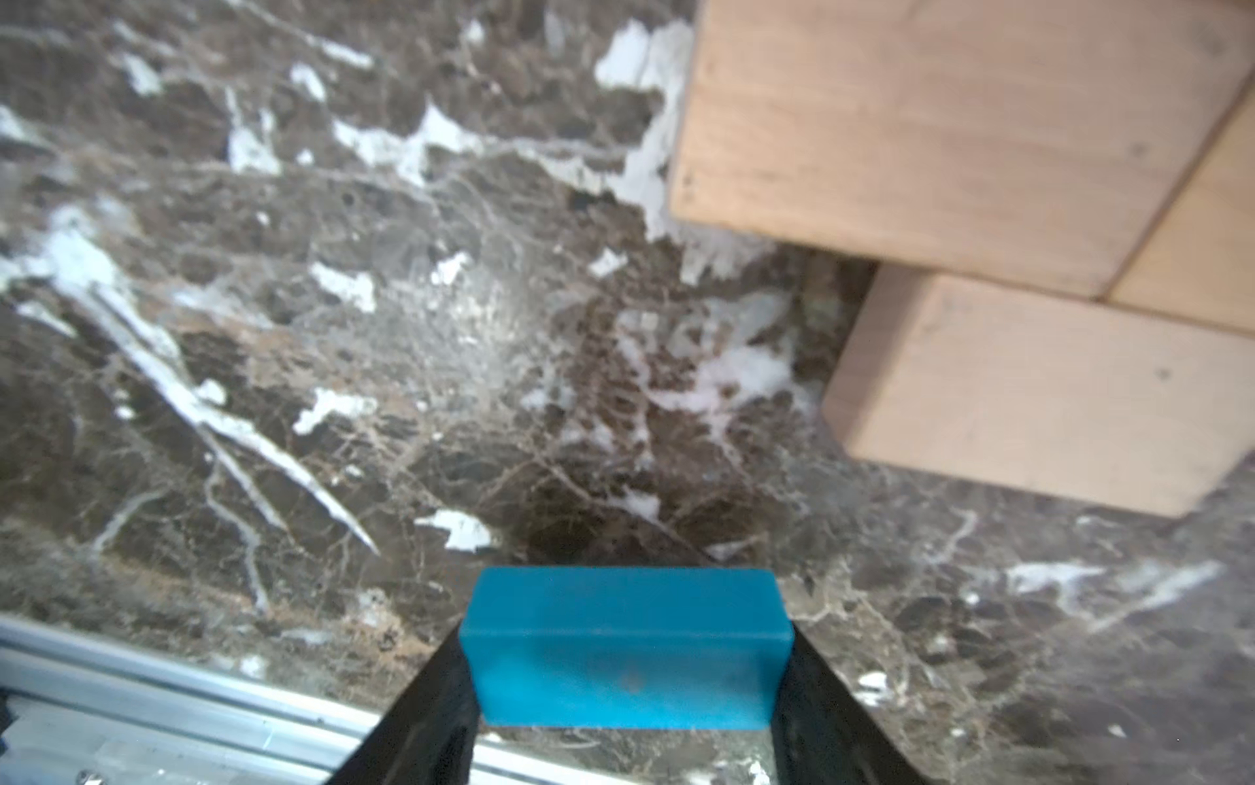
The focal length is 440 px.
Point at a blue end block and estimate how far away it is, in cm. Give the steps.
Pixel: (595, 647)
Opposite edges: (462, 647), (791, 649)
Size in pixels = sqrt((791 - 462)^2 + (649 - 647)^2) = 329 px
Physical size ≈ 6.0 cm
Distance from the camera = focal length * physical size / size in pixels = 440 * 6.0 / 329 = 8.0 cm
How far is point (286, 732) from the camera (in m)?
0.155
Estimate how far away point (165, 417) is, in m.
0.095
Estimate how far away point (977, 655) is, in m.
0.116
